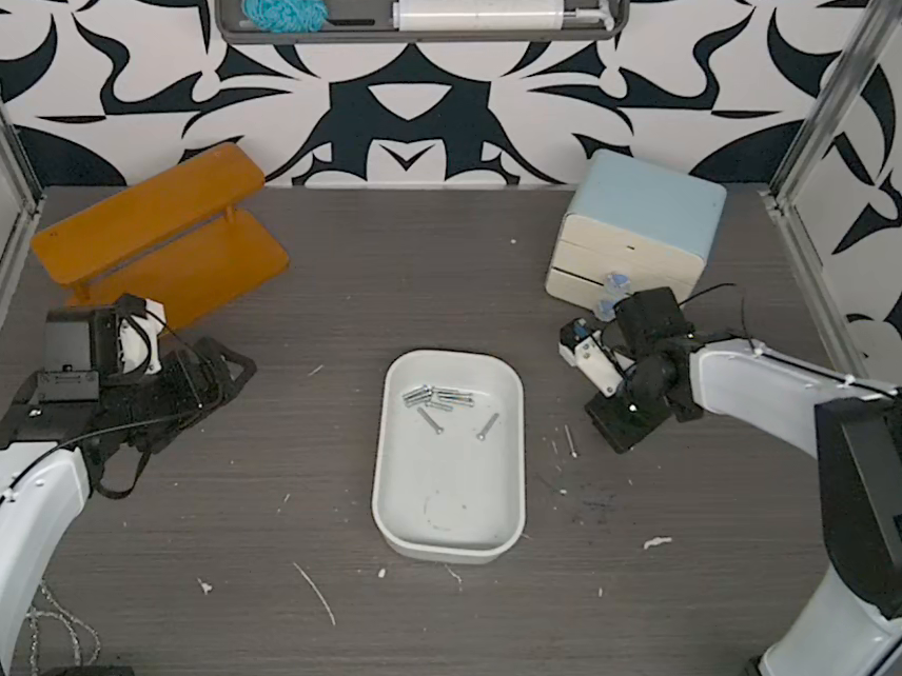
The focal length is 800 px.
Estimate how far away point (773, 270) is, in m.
1.14
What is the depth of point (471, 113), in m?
1.16
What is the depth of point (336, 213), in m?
1.21
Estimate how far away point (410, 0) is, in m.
0.92
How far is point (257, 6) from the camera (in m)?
0.92
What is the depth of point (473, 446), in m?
0.95
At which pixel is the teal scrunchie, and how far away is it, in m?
(286, 6), 0.919 m
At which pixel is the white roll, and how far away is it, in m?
(413, 12), 0.916 m
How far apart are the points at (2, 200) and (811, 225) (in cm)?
124.7
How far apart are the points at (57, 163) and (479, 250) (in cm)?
64.9
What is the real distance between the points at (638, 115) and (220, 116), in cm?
60.8
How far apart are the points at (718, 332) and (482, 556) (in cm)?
32.6
